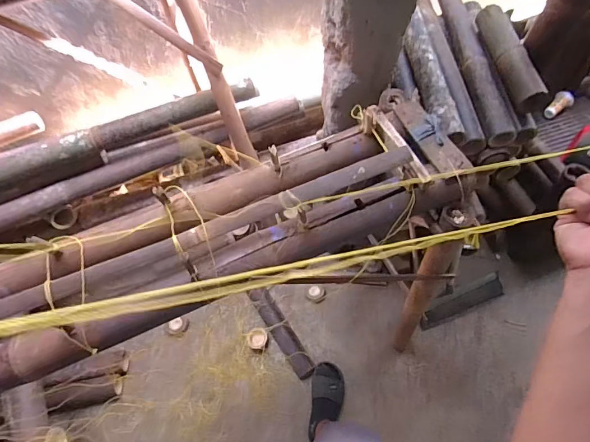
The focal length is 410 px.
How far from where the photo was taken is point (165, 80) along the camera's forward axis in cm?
141.3

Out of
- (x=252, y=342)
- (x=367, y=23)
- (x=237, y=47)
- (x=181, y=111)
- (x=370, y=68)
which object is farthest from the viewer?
(x=237, y=47)

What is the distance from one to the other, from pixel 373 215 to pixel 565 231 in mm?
316

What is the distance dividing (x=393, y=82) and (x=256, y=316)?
0.969 m

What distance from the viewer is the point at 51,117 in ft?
5.357

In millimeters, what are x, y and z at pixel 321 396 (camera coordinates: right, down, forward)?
(95, 609, 1394)

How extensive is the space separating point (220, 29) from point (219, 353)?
3.958ft

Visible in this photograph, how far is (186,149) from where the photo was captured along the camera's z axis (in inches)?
52.35

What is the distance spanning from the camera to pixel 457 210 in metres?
0.700

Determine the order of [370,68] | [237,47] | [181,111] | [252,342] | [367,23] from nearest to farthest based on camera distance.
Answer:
[367,23], [370,68], [181,111], [252,342], [237,47]

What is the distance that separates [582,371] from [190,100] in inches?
45.01

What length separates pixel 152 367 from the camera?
58.87 inches

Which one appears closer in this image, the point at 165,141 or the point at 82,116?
the point at 165,141

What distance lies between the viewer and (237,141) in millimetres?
1252

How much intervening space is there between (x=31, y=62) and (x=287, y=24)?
909 millimetres

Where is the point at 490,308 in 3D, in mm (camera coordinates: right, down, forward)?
(777, 349, 1562)

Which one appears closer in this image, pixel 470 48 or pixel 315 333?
pixel 470 48

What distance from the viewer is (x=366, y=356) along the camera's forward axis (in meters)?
1.468

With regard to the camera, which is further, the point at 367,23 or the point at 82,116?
the point at 82,116

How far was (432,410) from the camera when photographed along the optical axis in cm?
139.5

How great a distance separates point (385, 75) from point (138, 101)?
1103 mm

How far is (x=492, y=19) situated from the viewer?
102.7cm

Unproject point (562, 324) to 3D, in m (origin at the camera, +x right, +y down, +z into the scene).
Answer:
(0.253, 0.098, 0.368)
